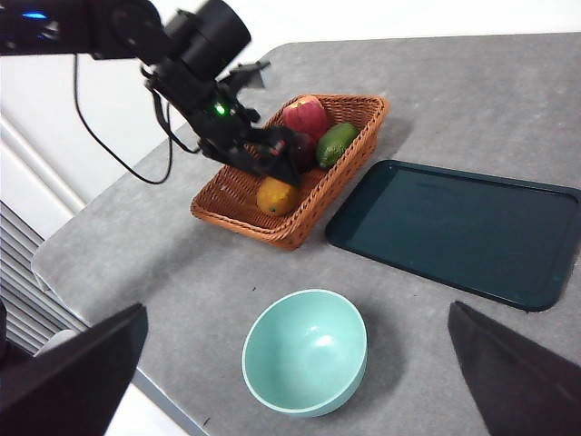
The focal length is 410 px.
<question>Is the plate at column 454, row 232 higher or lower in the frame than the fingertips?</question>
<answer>higher</answer>
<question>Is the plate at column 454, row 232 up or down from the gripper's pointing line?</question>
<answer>down</answer>
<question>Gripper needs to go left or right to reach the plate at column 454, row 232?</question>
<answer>right</answer>
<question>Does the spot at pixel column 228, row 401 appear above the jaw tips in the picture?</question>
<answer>no</answer>
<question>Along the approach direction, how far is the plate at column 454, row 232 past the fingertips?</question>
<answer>approx. 32.5 cm</answer>
